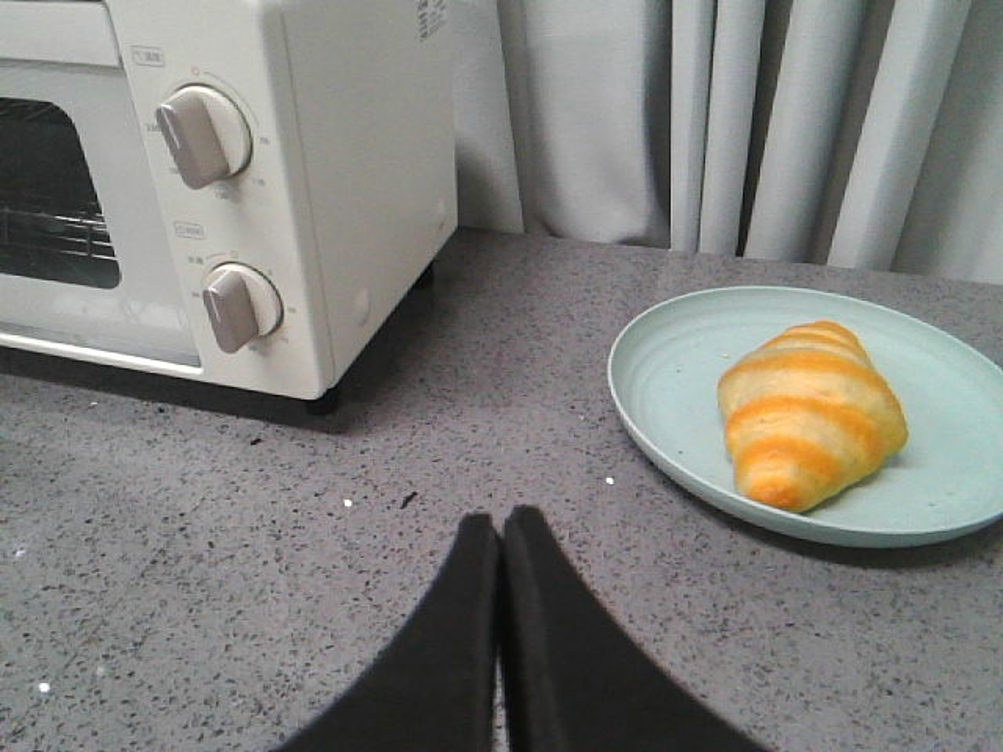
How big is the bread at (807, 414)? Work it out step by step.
Actual size ~ 7.4 cm
Endpoints: (732, 459), (876, 373)
Size in the image = sqrt((876 - 732)**2 + (459 - 373)**2) = 168 px
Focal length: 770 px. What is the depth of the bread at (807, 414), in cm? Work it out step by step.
Depth = focal length * actual size / size in the image = 770 * 7.4 / 168 = 33.9 cm
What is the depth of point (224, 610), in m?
0.297
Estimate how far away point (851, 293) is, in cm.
51.0
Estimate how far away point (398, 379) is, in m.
0.426
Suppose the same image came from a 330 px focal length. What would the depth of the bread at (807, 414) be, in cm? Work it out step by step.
Depth = focal length * actual size / size in the image = 330 * 7.4 / 168 = 14.5 cm
